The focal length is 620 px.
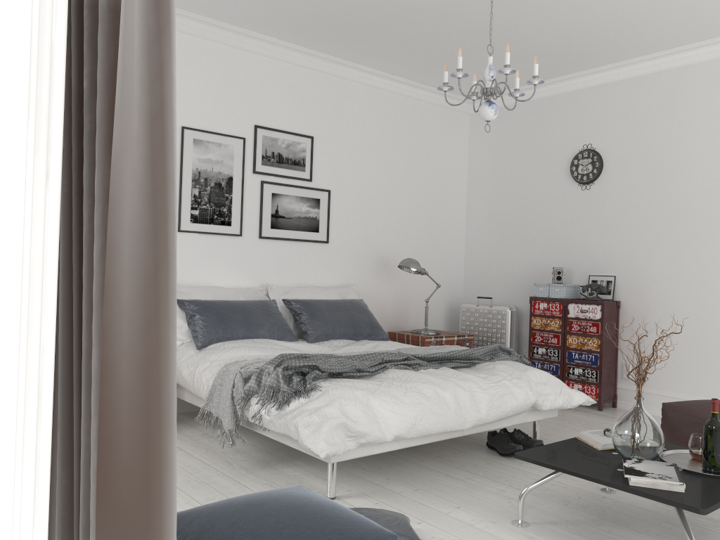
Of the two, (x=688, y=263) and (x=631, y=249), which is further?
(x=631, y=249)

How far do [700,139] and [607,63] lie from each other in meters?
1.08

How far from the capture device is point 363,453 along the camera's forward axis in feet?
9.93

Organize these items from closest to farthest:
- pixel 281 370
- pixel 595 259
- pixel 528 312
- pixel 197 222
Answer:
pixel 281 370
pixel 197 222
pixel 595 259
pixel 528 312

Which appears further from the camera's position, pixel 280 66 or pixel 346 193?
pixel 346 193

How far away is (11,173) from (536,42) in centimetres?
518

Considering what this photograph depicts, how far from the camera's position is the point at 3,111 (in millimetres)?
527

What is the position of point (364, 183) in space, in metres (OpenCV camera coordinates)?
(0.04, -0.83, 5.95)

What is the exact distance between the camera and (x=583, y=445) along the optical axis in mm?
2976

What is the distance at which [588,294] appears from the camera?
548 centimetres

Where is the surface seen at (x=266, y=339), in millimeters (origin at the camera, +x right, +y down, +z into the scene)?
(-674, 497, 4477)

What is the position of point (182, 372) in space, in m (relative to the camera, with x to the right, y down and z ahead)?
(-1.14, 0.66, 3.99)

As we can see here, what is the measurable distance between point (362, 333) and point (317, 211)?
4.07 ft

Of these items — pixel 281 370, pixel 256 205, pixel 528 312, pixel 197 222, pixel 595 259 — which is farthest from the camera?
pixel 528 312

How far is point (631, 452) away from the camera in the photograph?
2.66 m

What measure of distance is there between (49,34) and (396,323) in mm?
5749

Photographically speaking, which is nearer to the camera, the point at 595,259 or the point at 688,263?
the point at 688,263

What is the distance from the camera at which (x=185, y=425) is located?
4.32 m

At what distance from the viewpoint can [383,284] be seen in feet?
20.1

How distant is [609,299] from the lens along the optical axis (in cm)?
552

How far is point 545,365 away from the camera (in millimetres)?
5720

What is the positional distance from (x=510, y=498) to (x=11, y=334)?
9.79ft

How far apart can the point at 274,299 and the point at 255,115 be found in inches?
61.3
